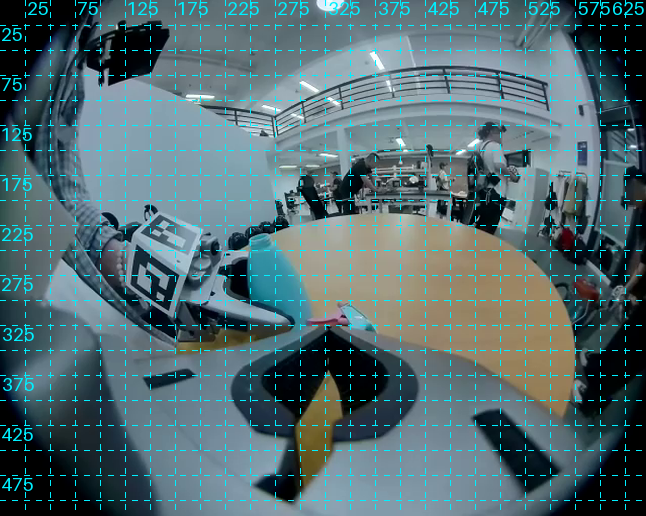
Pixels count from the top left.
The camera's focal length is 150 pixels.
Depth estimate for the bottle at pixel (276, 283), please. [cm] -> 16.1 centimeters
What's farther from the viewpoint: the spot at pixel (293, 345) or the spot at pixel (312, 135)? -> the spot at pixel (312, 135)
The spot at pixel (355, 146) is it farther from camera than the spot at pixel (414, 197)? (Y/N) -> Y
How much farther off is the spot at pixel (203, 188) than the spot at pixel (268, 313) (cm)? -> 163.2 centimeters
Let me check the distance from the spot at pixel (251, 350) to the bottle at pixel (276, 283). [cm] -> 9.6 centimeters
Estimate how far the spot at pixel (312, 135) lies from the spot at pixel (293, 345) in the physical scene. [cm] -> 475.4 centimeters
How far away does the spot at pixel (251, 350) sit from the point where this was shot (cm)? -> 6.9 centimeters
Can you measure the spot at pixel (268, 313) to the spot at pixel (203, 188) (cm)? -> 256.7 centimeters
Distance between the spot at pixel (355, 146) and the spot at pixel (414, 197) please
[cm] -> 320.2 centimeters
